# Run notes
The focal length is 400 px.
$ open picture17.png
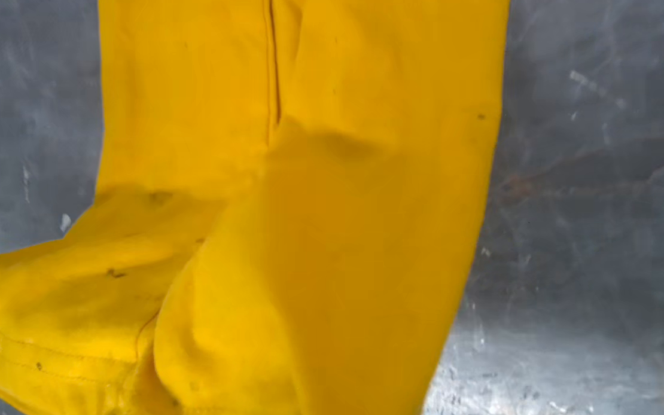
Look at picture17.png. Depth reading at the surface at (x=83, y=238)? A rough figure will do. 20 centimeters.
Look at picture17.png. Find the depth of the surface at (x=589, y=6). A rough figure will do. 16 centimeters.
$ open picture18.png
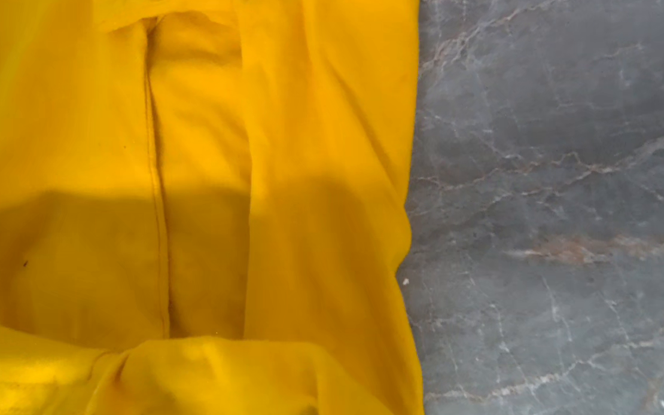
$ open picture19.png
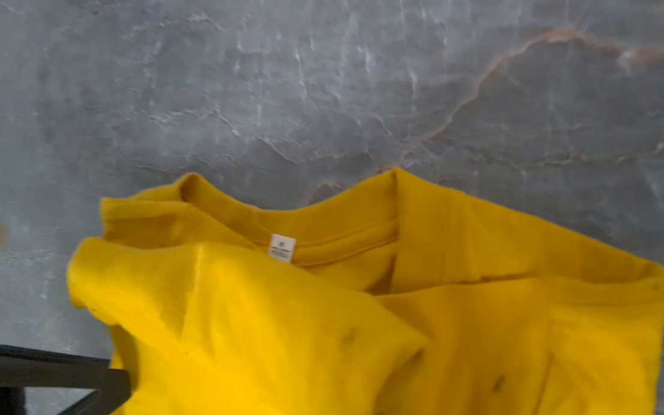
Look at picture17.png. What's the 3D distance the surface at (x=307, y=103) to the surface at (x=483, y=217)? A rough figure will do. 9 centimeters.
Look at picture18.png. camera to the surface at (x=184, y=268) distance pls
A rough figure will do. 19 centimeters.
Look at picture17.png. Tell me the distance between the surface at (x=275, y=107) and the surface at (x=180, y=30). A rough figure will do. 7 centimeters.
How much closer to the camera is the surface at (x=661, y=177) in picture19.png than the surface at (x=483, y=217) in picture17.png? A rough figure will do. 4 centimeters.
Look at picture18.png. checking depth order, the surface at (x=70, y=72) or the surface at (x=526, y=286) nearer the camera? The surface at (x=526, y=286).
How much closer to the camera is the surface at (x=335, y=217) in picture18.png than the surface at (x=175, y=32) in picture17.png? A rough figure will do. 5 centimeters.
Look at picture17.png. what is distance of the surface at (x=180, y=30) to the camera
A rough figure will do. 22 centimeters.
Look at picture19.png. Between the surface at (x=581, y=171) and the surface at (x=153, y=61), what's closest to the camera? The surface at (x=581, y=171).
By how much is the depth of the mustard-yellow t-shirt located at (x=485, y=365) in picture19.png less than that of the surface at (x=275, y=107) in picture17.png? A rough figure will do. 5 centimeters.
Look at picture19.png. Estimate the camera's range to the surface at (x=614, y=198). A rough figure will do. 14 centimeters.
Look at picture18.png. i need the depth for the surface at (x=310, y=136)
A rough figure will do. 18 centimeters.
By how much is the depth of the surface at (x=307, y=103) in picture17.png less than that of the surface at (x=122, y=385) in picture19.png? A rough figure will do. 3 centimeters.
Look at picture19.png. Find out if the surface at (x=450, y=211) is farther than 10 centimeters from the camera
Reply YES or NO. YES.
